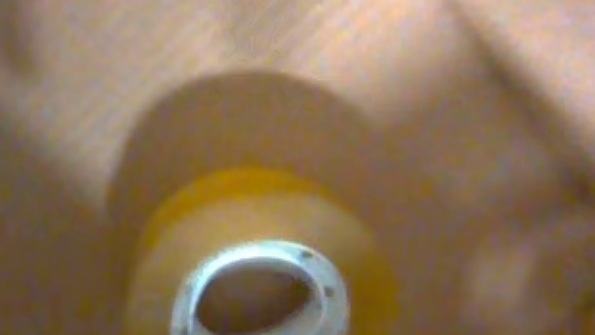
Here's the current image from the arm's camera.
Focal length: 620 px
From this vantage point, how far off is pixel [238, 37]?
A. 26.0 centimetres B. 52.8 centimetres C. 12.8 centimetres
C. 12.8 centimetres
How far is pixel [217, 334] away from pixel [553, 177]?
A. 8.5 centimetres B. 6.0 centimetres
A. 8.5 centimetres
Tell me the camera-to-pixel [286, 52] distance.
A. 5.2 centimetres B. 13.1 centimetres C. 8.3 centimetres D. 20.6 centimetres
B. 13.1 centimetres
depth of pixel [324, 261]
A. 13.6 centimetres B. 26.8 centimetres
A. 13.6 centimetres
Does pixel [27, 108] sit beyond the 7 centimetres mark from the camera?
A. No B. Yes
B. Yes
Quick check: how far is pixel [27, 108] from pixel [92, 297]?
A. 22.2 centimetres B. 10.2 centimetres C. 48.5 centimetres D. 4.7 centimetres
D. 4.7 centimetres
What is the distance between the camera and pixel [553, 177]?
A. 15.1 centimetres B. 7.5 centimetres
A. 15.1 centimetres
